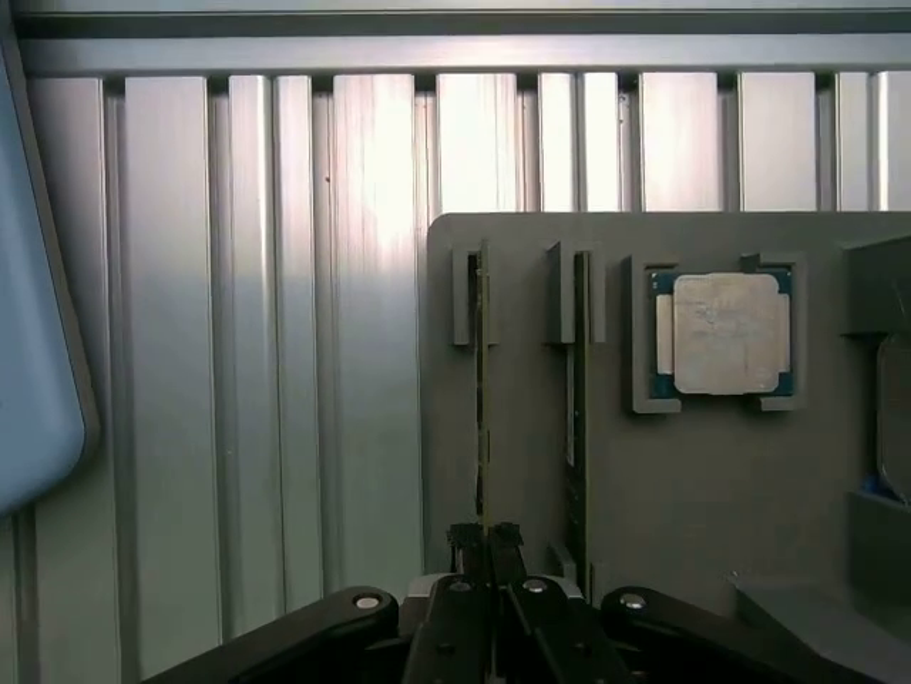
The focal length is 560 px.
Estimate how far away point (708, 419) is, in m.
0.212
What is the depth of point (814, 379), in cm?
21.3
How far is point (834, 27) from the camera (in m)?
0.225
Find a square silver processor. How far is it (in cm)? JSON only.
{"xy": [732, 317], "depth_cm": 19.9}
